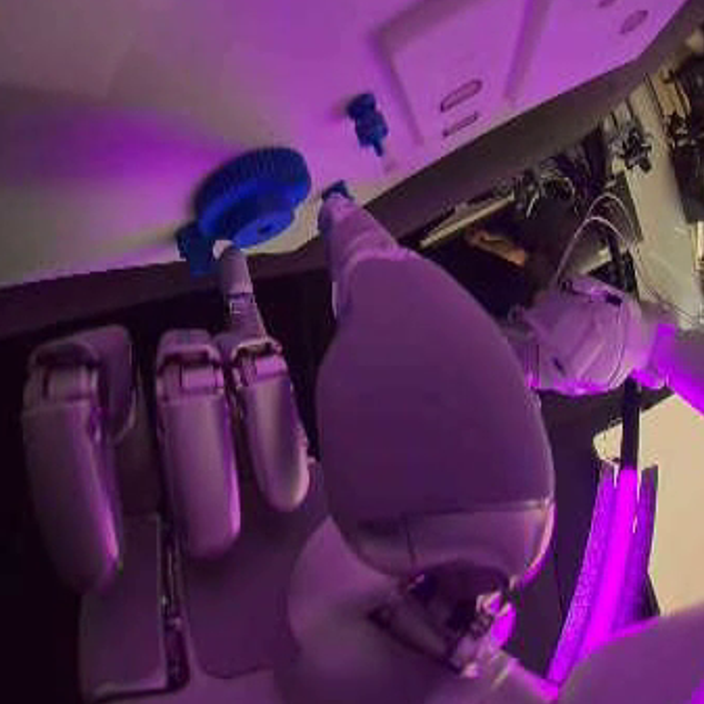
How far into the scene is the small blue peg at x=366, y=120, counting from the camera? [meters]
0.10m
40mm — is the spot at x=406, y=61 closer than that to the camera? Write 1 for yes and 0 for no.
0
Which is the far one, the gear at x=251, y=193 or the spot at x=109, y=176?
the gear at x=251, y=193
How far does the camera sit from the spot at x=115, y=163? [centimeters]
6cm
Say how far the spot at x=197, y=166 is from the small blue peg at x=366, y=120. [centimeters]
7cm
